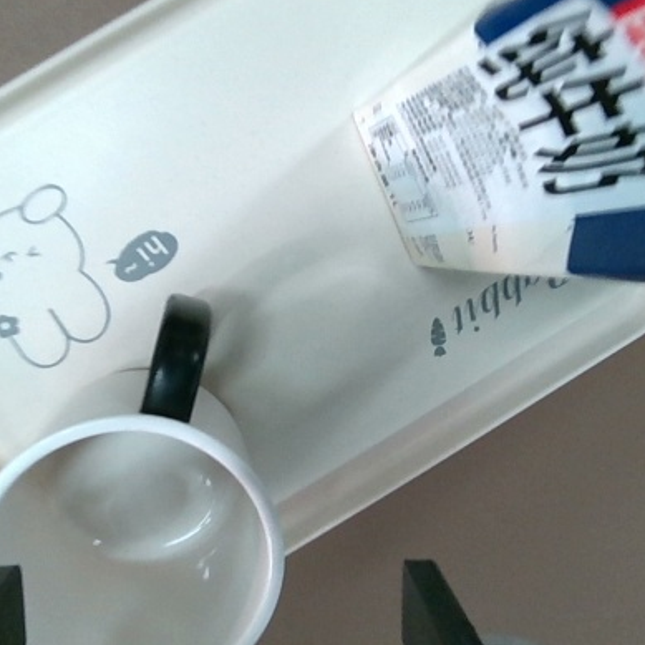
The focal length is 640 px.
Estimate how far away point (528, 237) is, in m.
0.19
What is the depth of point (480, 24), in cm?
17.0
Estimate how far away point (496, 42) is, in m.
0.17
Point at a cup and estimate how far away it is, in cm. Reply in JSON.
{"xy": [123, 562], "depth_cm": 26.6}
